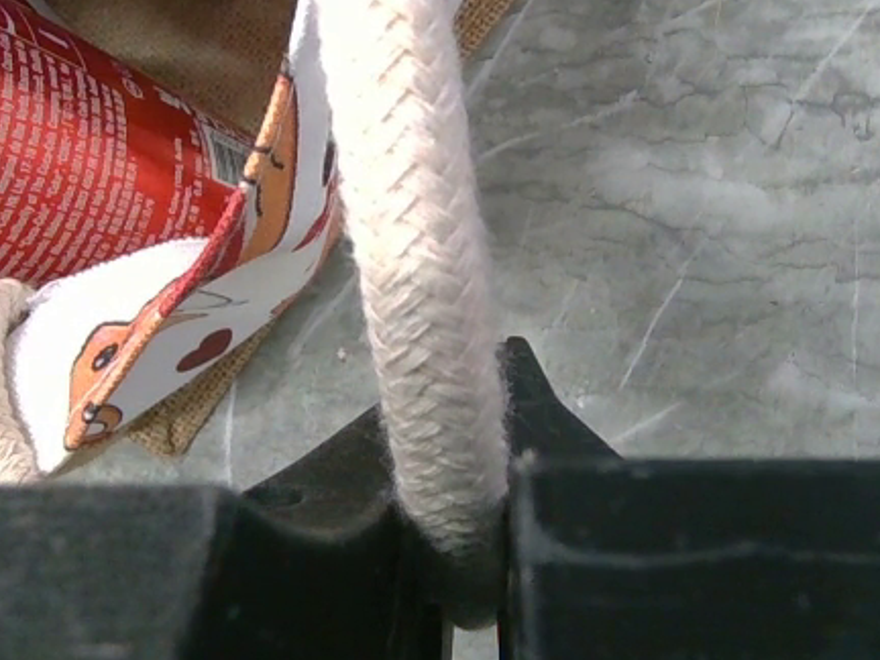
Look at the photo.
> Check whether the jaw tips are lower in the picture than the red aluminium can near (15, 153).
yes
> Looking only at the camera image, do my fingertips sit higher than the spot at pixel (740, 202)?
no
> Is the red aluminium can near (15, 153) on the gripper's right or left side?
left
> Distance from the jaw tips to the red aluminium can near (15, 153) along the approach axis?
approx. 0.016 m
